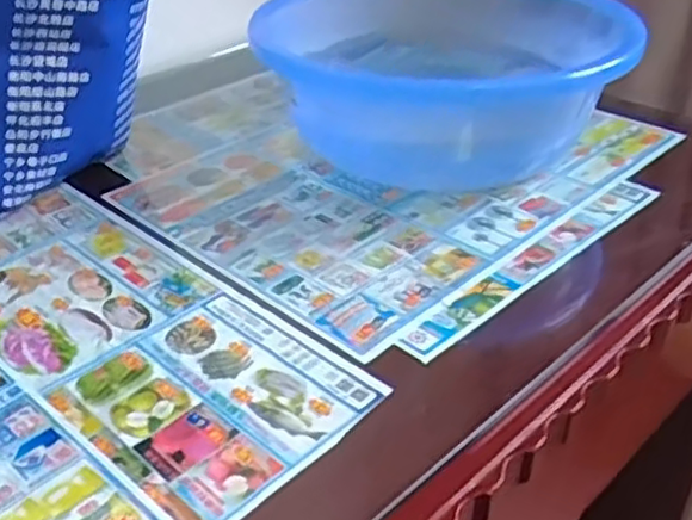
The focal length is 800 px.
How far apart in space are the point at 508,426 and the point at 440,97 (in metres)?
0.22

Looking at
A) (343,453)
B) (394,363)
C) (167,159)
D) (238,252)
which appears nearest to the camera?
(343,453)

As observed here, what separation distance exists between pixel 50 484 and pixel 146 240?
23.1 centimetres

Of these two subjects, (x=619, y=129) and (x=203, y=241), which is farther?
(x=619, y=129)

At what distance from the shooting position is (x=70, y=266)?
0.57 m

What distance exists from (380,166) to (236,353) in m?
0.23

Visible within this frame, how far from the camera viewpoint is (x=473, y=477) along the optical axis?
1.428 feet

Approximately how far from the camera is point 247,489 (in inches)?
16.24

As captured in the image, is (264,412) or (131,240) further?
(131,240)

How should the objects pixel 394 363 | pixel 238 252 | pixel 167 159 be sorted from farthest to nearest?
1. pixel 167 159
2. pixel 238 252
3. pixel 394 363

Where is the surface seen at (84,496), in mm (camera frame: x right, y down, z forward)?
(-133, 119, 403)

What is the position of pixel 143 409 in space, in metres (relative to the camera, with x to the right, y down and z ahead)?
(-0.116, 0.085, 0.456)

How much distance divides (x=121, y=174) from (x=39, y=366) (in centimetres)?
25.0

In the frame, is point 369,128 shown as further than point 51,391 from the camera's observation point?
Yes

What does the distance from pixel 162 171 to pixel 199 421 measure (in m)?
0.31

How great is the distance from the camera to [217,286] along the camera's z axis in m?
0.55

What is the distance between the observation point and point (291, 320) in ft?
1.72

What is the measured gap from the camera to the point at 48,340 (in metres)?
0.50

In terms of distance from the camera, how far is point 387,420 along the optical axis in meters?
0.46

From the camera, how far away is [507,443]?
453 millimetres

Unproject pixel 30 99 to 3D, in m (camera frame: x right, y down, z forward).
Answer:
(-0.237, -0.120, 0.571)

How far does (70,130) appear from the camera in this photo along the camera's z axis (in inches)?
23.86

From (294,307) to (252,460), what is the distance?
0.13m
